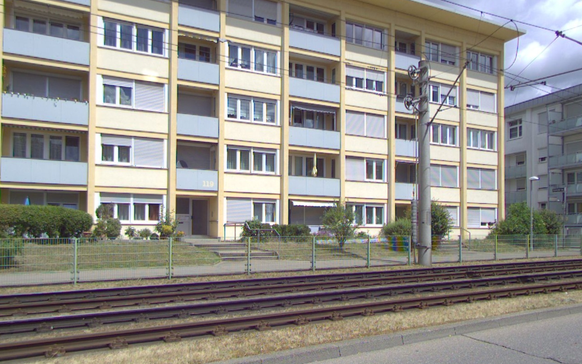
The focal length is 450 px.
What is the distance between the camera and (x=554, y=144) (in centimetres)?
4575

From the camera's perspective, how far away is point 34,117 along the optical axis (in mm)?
18854

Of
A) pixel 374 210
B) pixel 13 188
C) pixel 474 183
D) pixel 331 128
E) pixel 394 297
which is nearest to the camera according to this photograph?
pixel 394 297

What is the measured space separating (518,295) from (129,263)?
11.0m

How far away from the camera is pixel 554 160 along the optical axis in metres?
44.2

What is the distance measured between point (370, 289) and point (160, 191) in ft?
45.8

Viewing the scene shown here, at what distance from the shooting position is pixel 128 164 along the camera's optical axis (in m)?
20.8

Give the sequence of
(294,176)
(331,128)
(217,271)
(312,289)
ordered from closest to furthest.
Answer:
(312,289) < (217,271) < (294,176) < (331,128)

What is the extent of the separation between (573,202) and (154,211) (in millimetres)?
40289

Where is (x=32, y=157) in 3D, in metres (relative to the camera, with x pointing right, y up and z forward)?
(-11.11, 1.03, 18.64)

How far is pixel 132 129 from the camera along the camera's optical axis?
21.1 meters

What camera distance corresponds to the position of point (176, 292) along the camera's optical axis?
9360mm

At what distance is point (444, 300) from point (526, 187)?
44.8 metres

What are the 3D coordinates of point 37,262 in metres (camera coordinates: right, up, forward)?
(-7.75, -2.35, 13.05)

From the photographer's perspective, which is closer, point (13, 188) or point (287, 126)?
point (13, 188)

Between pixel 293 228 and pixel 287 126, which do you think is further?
pixel 287 126

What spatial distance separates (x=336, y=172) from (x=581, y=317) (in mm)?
19683

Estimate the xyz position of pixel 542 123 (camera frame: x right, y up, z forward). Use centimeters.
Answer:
(2531, 561, 4814)

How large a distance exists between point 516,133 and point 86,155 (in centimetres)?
4614

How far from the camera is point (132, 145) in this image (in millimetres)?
21106

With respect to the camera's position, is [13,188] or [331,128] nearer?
[13,188]

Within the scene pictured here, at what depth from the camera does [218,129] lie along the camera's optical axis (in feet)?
75.4

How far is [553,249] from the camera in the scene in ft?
78.8
